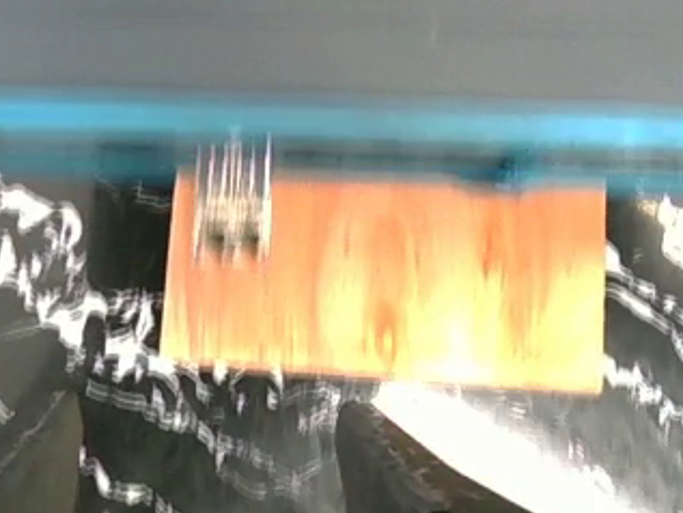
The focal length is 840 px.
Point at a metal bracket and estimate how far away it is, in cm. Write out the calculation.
Pixel: (231, 229)
Edge pixels: (197, 201), (270, 201)
Apparent size = 270 - 197 = 73 px
Real size ≈ 1.3 cm
Distance = focal length · real size / apparent size = 840 · 1.3 / 73 = 15.0 cm
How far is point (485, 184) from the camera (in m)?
0.171
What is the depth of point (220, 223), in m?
0.151
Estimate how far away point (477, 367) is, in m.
0.422
